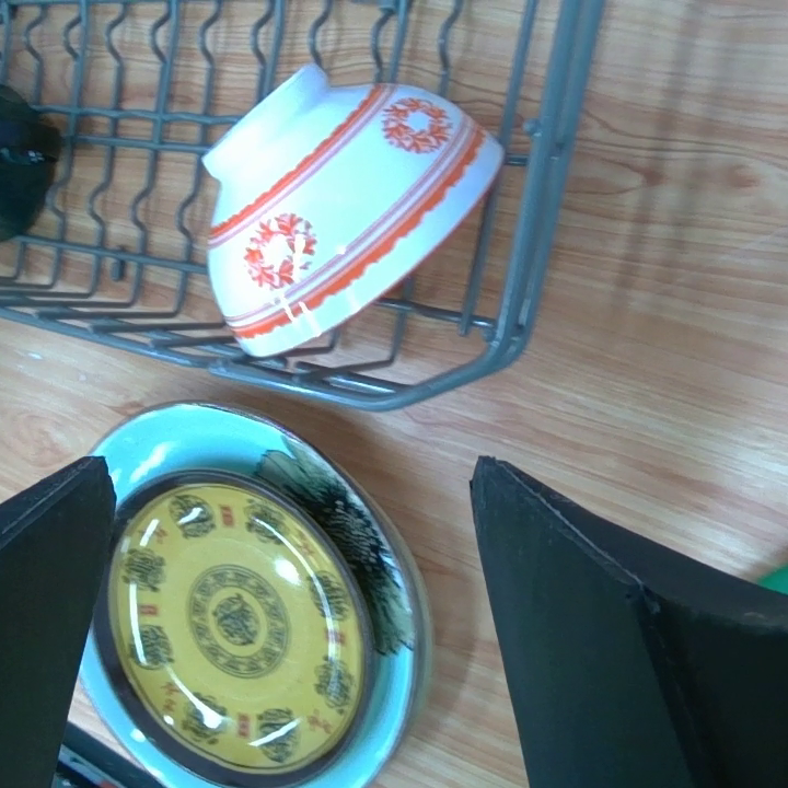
Question: Range to the white bowl near x=352, y=167?
Answer: 8.0 inches

Question: Quick check: the white bowl near x=352, y=167 wider than 6 inches? Return a boolean.
Answer: false

